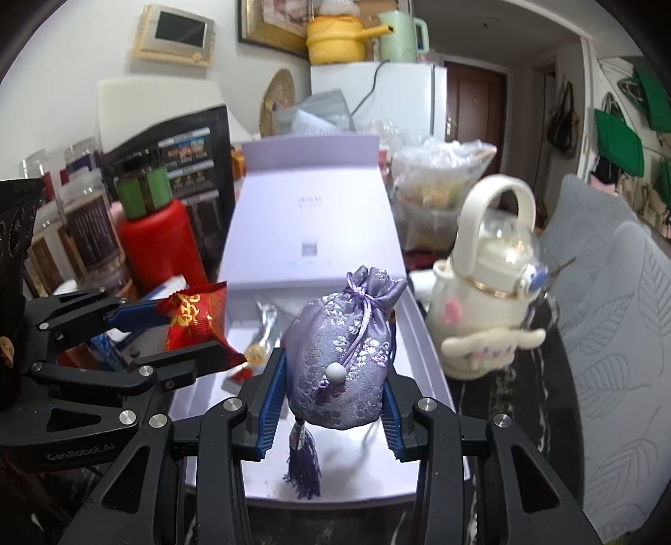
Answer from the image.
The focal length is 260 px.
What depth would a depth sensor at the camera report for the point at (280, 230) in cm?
roughly 32.5 cm

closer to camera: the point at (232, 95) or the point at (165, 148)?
the point at (165, 148)

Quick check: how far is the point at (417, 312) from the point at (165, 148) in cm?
roughly 41.8 cm

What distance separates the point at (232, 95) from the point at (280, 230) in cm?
roughly 55.4 cm

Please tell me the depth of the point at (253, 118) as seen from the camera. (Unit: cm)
roughly 65.4 cm

